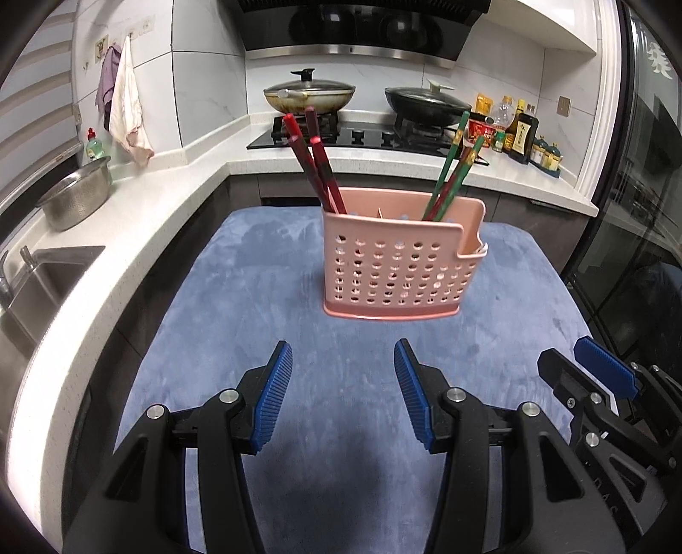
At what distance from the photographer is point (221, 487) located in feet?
0.142

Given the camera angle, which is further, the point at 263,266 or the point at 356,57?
the point at 356,57

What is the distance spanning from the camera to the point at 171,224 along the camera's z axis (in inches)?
15.90

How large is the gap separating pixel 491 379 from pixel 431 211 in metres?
0.213

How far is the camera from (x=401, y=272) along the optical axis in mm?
272

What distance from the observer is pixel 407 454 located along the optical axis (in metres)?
0.208

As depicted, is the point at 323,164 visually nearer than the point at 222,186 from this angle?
Yes

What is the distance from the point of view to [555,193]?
627 mm

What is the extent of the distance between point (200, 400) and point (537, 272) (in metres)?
0.580

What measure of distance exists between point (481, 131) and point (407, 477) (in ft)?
3.854

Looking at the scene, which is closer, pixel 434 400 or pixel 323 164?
pixel 434 400

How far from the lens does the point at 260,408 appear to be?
76 millimetres

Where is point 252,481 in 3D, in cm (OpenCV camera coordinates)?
(-8.4, 19.3, 18.2)

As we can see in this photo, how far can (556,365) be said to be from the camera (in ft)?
0.324

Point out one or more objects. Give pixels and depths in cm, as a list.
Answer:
- pink perforated holder (398,272): 27.4 cm

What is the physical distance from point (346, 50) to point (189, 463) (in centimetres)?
124.5

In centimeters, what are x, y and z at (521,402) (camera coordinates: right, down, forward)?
(21.6, 15.2, 23.5)

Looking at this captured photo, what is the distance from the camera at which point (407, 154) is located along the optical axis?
672 mm
